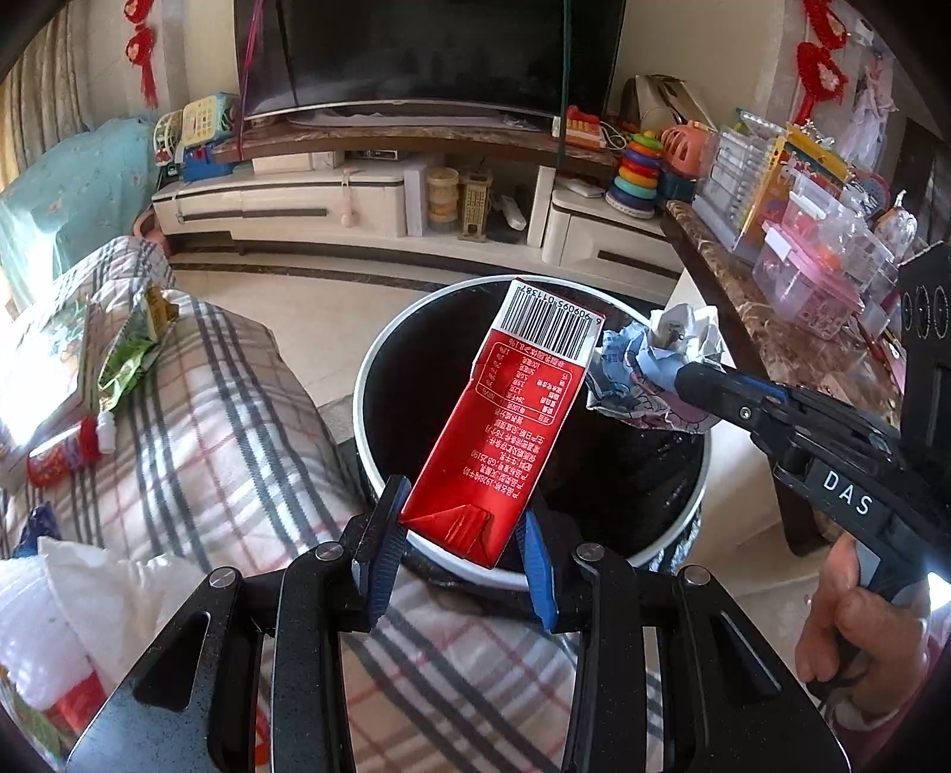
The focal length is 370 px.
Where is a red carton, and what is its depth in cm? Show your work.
Location: (480, 473)
Edges: (458, 401), (552, 446)
Size in the image = sqrt((552 - 458)**2 + (446 - 401)**2) = 104 px
Real size ~ 2.9 cm
Depth = focal length * real size / size in the image = 370 * 2.9 / 104 = 10.3 cm
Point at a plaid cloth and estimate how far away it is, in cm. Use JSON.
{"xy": [226, 471], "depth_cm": 16.8}
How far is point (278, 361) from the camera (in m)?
0.273
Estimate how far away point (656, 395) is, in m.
0.142
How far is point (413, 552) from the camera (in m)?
0.157
